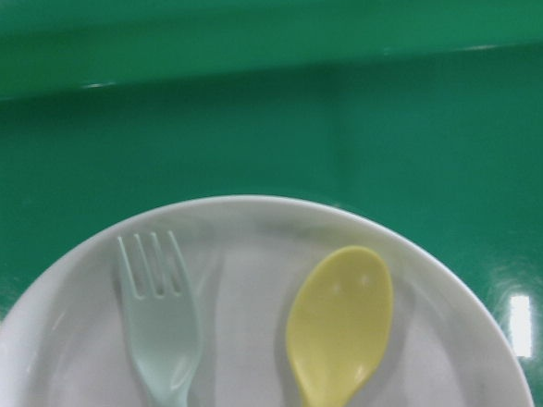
- farther from lens, the spot at pixel <170, 310> or the spot at pixel <39, 36>: the spot at pixel <170, 310>
- the spot at pixel <334, 83> depth (from camera): 6 in
- the fork at <166, 338> camera distance: 6 in
- distance from camera to the spot at pixel <401, 358>: 6 in
- depth reading for the plate at <456, 354>: 6 in
- measured depth of the spot at pixel <143, 39>: 5 in
- 3D distance between the plate at <456, 354> and the spot at pixel <143, 39>: 6 in
